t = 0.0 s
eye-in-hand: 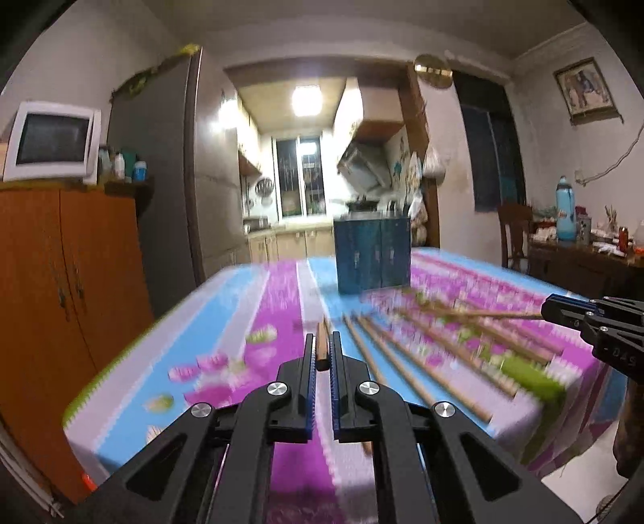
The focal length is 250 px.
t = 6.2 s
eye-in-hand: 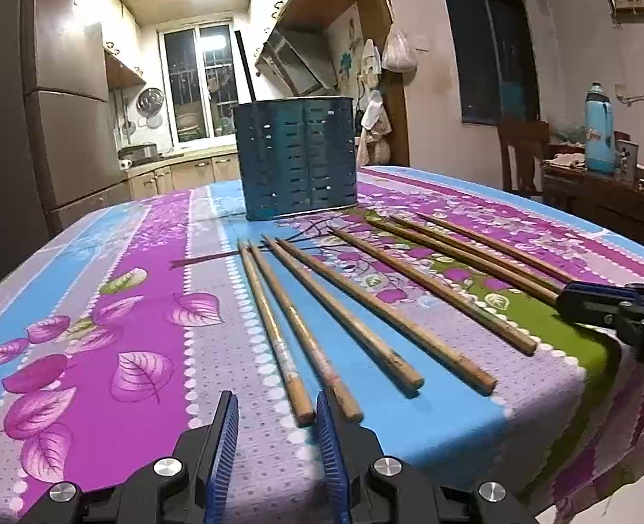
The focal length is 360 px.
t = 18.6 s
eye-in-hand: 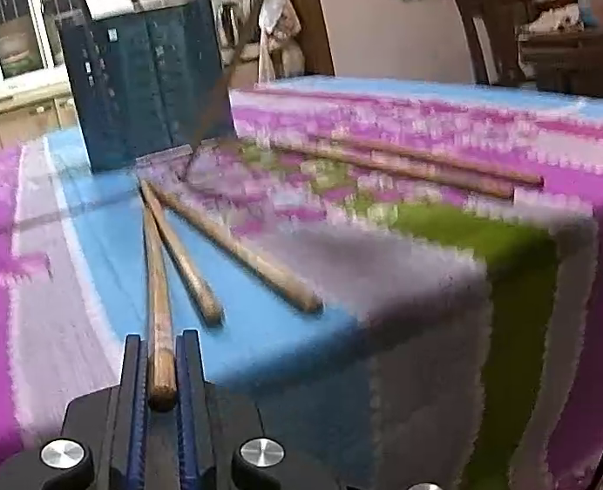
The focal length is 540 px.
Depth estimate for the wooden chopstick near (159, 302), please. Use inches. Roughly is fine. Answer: 8 inches
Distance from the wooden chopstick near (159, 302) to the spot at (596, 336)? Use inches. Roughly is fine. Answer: 8 inches
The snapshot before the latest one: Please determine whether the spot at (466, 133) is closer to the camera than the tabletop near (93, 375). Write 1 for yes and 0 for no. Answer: 0
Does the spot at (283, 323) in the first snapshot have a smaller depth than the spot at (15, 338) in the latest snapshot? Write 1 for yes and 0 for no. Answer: 0
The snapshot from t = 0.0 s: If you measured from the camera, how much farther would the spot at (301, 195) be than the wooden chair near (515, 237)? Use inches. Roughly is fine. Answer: 84 inches
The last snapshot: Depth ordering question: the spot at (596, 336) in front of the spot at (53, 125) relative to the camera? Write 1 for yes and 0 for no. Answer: 1
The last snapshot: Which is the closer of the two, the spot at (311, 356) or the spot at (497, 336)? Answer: the spot at (311, 356)
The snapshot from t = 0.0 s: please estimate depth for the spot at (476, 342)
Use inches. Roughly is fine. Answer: 9 inches
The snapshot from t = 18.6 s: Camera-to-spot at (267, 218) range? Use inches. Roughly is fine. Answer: 11 inches
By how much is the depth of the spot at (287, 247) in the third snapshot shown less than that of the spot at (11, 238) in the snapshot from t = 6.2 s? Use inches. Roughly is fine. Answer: 19 inches
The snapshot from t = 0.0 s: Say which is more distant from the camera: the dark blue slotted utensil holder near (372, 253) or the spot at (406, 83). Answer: the spot at (406, 83)
